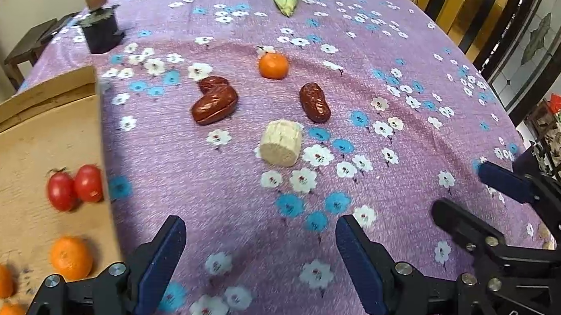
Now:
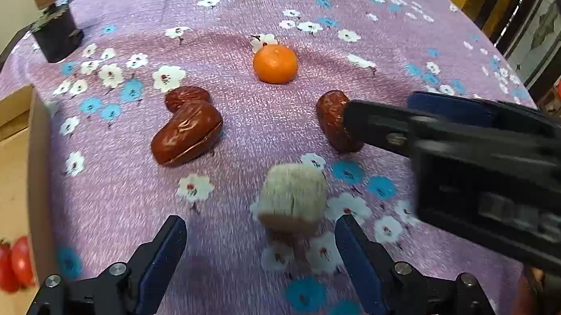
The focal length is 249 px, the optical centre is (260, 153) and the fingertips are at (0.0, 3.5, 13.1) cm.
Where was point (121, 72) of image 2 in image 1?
[163, 65]
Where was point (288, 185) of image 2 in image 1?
[279, 128]
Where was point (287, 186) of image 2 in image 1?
[278, 129]
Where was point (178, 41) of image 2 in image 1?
[205, 46]
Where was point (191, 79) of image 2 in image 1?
[216, 72]
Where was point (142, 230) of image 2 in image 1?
[182, 162]
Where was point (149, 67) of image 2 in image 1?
[185, 62]
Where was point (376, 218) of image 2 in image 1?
[338, 161]
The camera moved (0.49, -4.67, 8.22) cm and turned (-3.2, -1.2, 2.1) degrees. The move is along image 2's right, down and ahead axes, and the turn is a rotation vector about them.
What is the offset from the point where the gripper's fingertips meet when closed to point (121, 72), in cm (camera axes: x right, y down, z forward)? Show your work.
Match in image 1: (163, 65)
Lens distortion: too large to triangulate
Depth by eye ≈ 17.9 cm
Right of the camera ≈ -11.8 cm
Down from the camera ≈ -6.9 cm
Offset = (right, down, depth) - fingertips = (-11.8, -6.9, 17.9) - (0.0, 3.5, 13.1) = (-11.8, -10.4, 4.8) cm
If I closed now, would that point be between the fingertips? no
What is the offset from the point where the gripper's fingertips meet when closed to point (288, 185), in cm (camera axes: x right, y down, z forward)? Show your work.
Match in image 1: (279, 128)
Lens distortion: small
Corrected for the turn = (279, 128) rotated by (3.2, 1.2, -2.1) degrees = (283, 113)
Shift in y = 113 - 185 = -72 px
Pixels from centre = 113 - 153 = -40 px
Depth = (focal length × move down - pixels from centre × move ahead) / shift = (249 × (-4.67) - (-40) × 8.22) / (-72) = (-1162.83 - (-328.8)) / (-72) = -834.03 / (-72) = 11.6 cm
Right of the camera = (x - centre x) × depth / focal length = (288 - 260) × 11.6 / 249 = 1.3 cm
Down from the camera = (y - centre y) × depth / focal length = (185 - 153) × 11.6 / 249 = 1.5 cm
Offset = (right, down, depth) - fingertips = (1.3, 1.5, 11.6) - (0.0, 3.5, 13.1) = (1.3, -2.0, -1.5) cm
If I closed now, would that point be between the fingertips? no
